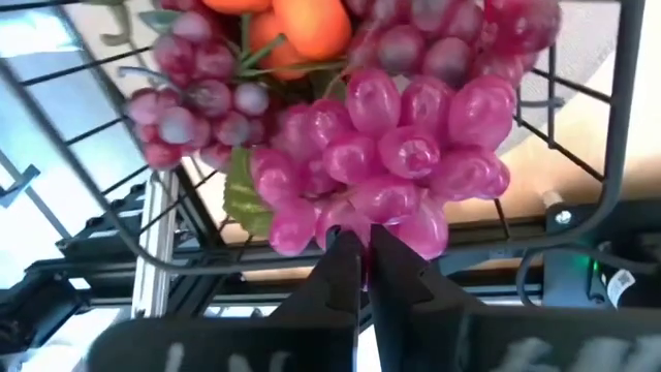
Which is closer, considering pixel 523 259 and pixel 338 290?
pixel 338 290

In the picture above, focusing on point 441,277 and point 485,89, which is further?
point 485,89

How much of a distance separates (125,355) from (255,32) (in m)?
0.163

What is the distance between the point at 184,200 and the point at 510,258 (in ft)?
0.932

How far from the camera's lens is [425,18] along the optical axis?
0.403 feet

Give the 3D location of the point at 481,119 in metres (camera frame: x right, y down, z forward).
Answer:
(0.048, -0.020, 0.103)

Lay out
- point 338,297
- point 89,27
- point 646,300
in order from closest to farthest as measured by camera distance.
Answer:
point 338,297 → point 646,300 → point 89,27

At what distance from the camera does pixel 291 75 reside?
0.556 ft

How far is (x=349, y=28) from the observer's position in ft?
0.509

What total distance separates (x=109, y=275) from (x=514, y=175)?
424 mm

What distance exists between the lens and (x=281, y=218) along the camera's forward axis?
120 millimetres

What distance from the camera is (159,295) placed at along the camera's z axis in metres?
0.272

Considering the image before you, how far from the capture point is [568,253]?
23.8 cm

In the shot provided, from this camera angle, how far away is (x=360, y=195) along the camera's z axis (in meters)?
0.106

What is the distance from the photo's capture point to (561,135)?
22.3cm

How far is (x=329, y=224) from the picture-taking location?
113 millimetres

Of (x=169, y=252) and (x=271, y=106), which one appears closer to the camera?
(x=271, y=106)

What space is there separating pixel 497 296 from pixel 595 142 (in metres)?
0.132

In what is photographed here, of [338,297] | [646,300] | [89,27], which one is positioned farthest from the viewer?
[89,27]

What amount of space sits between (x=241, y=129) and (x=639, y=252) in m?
0.267

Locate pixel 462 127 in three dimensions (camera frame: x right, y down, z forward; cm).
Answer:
(4.3, -1.8, 10.7)

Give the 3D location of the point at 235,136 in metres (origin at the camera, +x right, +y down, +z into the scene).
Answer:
(-0.047, -0.024, 0.170)

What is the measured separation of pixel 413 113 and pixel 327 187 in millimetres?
40
